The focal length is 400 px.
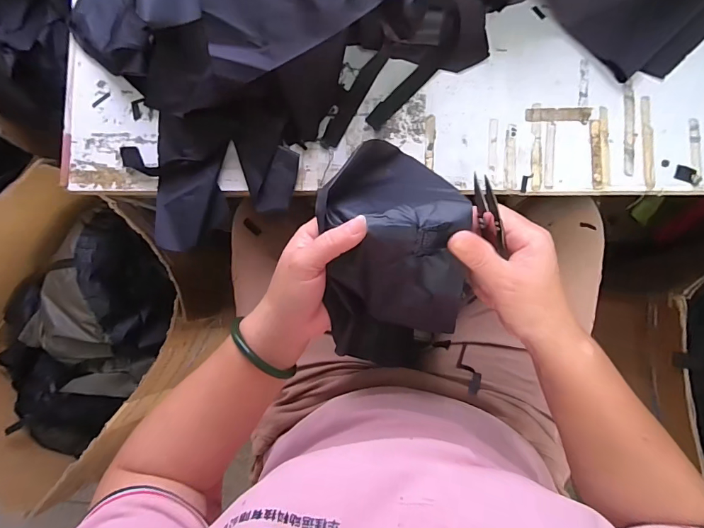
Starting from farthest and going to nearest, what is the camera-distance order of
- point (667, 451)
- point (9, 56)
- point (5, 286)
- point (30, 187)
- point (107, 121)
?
point (5, 286) → point (30, 187) → point (9, 56) → point (107, 121) → point (667, 451)

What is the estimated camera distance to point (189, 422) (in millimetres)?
335

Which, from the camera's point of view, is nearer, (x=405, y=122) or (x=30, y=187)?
(x=405, y=122)

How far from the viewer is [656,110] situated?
1.404 ft

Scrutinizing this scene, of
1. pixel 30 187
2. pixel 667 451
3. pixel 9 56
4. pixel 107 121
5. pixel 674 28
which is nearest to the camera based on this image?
pixel 667 451

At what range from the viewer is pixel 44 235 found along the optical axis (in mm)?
921

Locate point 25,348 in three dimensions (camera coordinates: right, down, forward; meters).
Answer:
(-0.750, 0.195, 0.916)

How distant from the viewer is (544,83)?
0.442 metres

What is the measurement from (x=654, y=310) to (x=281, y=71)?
625 millimetres

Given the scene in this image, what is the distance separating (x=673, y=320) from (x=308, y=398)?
51.7 cm

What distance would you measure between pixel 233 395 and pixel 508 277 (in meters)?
0.242

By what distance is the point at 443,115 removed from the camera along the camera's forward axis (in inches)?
17.86

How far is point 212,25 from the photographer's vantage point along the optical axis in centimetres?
39.9

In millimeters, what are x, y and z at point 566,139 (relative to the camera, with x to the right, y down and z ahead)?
(235, -137, 437)

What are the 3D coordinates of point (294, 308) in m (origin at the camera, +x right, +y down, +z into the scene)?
(-0.045, 0.036, 0.315)

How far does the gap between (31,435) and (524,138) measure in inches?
41.13

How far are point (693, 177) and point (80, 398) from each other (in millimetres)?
1094

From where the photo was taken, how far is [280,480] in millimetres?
293

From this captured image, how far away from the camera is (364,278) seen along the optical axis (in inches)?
13.00

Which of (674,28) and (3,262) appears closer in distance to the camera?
(674,28)

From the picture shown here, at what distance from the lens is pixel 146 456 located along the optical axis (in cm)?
33.8

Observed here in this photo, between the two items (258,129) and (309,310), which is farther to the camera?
(258,129)

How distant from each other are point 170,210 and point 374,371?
32.0 cm
